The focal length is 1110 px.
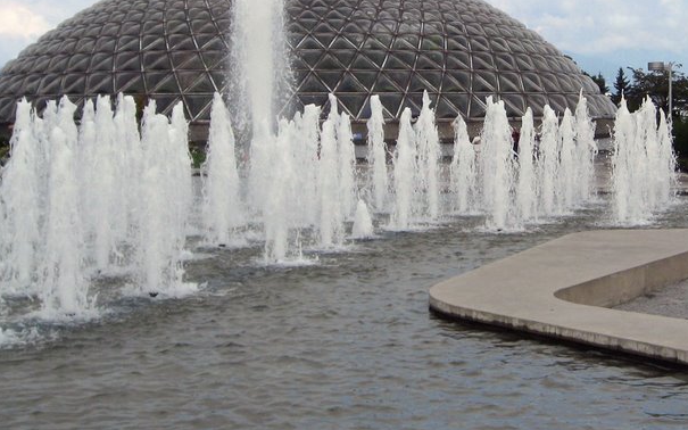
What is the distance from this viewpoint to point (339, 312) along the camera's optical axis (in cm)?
1068

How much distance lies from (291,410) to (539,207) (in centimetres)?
1576

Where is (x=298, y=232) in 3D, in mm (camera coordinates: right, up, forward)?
(-697, -269, 17172)

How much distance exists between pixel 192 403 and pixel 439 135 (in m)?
32.2

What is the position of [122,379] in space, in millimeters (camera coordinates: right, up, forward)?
(-1617, -1199, 8269)

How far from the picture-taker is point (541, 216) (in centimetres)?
2068

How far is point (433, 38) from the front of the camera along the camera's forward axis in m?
42.3

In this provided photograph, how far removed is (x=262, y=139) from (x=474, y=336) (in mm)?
8872

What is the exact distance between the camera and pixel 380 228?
1852cm

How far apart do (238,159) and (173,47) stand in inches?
519

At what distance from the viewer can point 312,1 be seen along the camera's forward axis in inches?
1691

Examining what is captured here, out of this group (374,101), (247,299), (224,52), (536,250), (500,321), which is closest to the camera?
(500,321)

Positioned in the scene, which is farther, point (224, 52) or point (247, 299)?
point (224, 52)

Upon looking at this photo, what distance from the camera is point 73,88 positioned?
40792mm

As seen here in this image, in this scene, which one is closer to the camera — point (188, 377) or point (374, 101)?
point (188, 377)

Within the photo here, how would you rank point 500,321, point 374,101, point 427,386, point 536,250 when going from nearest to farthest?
point 427,386 → point 500,321 → point 536,250 → point 374,101

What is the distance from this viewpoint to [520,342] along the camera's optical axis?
29.7 feet

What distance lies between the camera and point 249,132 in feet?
101

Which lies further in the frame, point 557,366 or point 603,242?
point 603,242

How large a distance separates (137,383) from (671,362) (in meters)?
3.91

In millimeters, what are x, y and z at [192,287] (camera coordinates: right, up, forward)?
(-1649, -787, 12282)

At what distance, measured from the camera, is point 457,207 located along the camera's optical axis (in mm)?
22518

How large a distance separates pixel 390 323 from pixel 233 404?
9.13 ft
